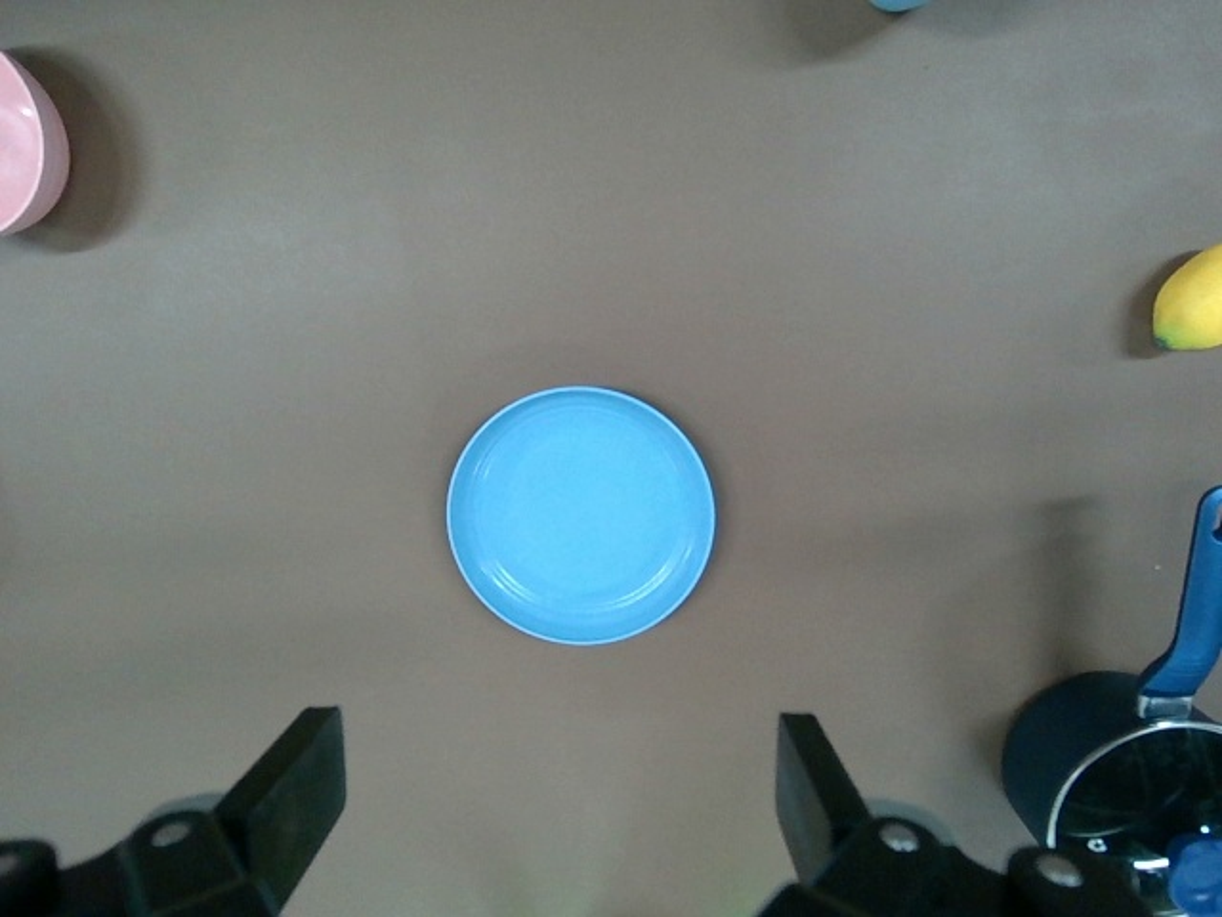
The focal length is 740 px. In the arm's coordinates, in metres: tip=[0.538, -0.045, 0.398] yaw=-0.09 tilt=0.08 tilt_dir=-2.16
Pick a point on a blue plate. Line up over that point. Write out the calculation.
Blue plate: pixel (579, 514)
Going straight down, the gripper lands at: (616, 442)
Offset right in the picture ≈ -0.029 m
Offset up in the picture ≈ -0.056 m
Picture right, in the arm's axes = (cos(yaw), sin(yaw)) = (cos(-0.09), sin(-0.09)) = (0.996, -0.090)
Picture up, in the arm's axes = (-sin(yaw), cos(yaw)) = (0.090, 0.996)
Move = offset right × picture right + offset up × picture up = -0.029 × (0.996, -0.090) + (-0.056) × (0.090, 0.996) = (-0.034, -0.053) m
Goal = tip + move = (0.538, -0.045) + (-0.034, -0.053) = (0.504, -0.098) m
Length of the move = √((-0.034)² + (-0.053)²) = 0.063 m
Lined up before moving (within 0.02 m)? 0.063 ≥ 0.02, so no
